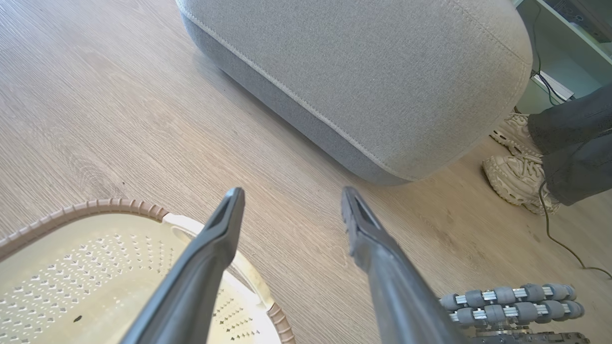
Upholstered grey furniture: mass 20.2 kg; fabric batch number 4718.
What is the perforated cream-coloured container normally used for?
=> It is normally used for holding or carrying household items such as laundry.
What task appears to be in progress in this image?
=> An open gripper appears to be moving above the floor near a basket, although the exact task is not clear.
Does the camera see the spot at (85, 227) from a shorter distance than the spot at (56, 46)? True or false?
=> True
Distance between the grey seat near (362, 67) and the spot at (85, 227) please
Report lengths in cm.
=> 34.2 cm
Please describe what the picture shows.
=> The picture shows an open gripper above a wood-patterned floor, with a perforated cream basket, a grey upholstered piece of furniture and a person's feet in view.
I need to know: is the grey seat near (362, 67) nearer the camera than the spot at (113, 247) is? True or false?
=> False
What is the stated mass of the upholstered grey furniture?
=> The stated mass of the upholstered grey furniture is 20.2 kg.
When you look at this picture and think about how far things are from the camera, which would you say is nearer, the spot at (210, 7) or the spot at (528, 239)?
=> The spot at (210, 7)
